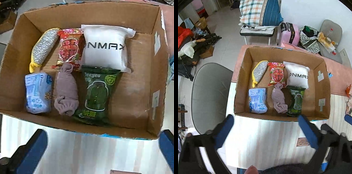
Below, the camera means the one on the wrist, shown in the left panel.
Query: will need to grip the mauve sock at 66,92, how wide is it
Use mm. No need to be exact. Just the number.
Result: 53
Query: Depth reading at the white pillow pack at 105,48 (mm)? No need to be exact. Just the number.
Result: 289
Query: Could you estimate how far the red snack pack at 69,48 is from the camera (mm)? No need to be exact. Just the number.
Result: 329
